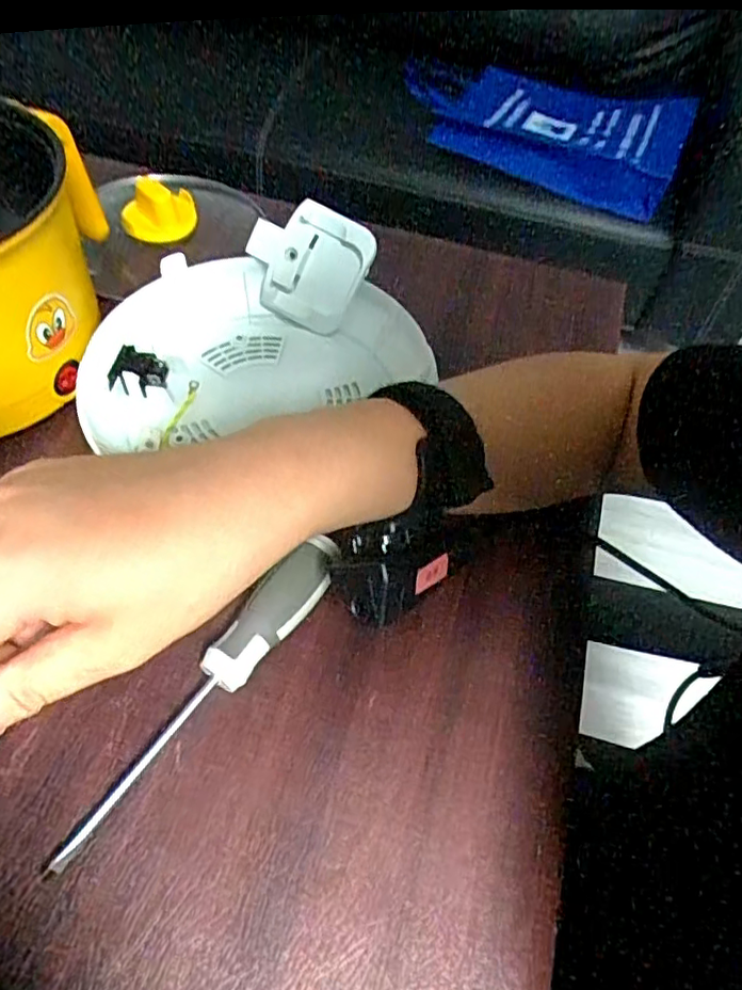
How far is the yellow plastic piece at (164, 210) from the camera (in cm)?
50.3
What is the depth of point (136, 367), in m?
0.400
